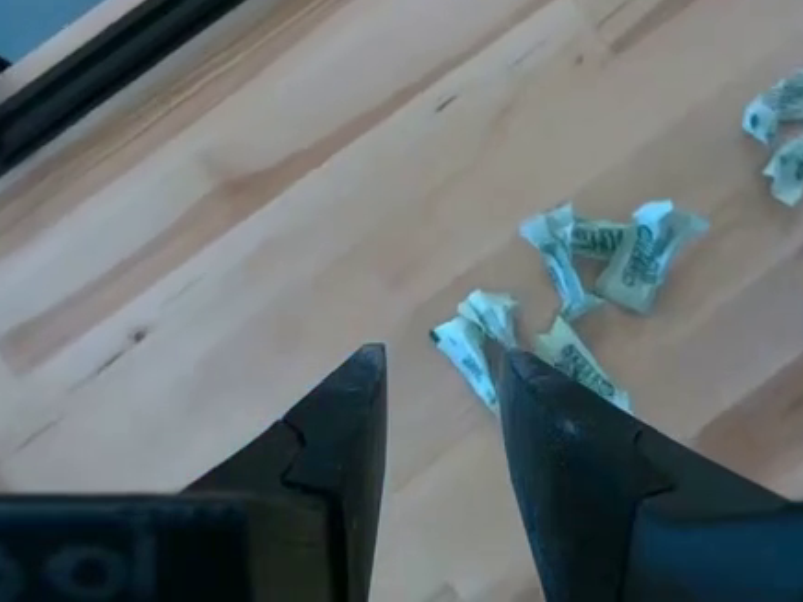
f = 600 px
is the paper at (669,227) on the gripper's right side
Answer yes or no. Yes.
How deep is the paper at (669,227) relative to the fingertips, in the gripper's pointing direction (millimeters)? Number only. 172
